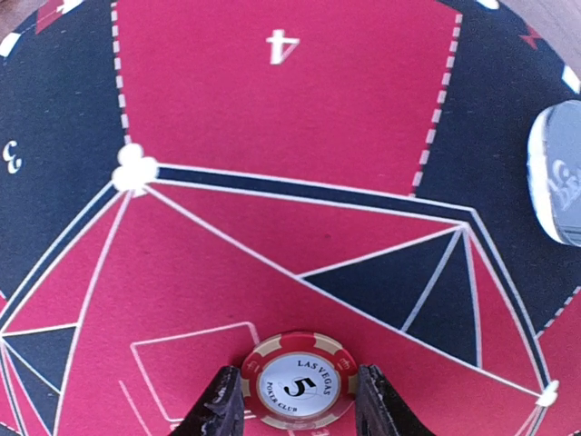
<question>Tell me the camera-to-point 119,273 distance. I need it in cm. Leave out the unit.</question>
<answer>9.1</answer>
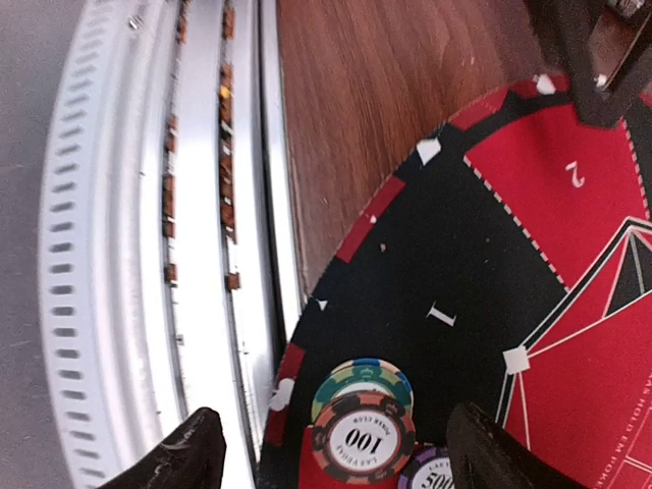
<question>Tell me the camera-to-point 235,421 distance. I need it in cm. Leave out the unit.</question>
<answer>13.6</answer>
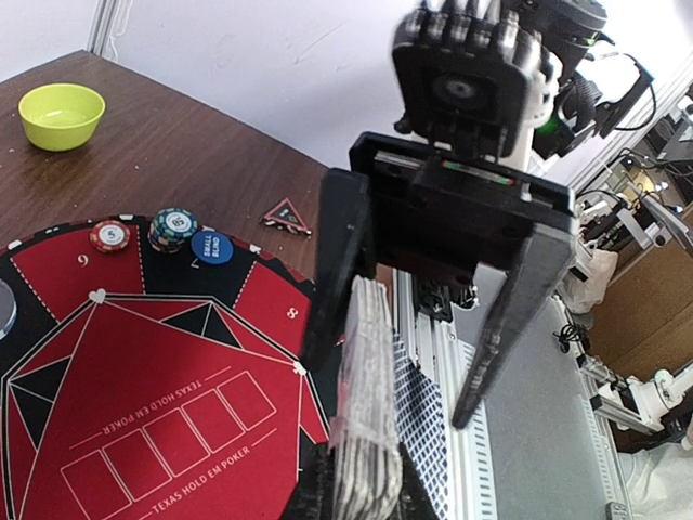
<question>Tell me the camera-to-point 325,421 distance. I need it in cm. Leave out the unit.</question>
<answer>31.9</answer>
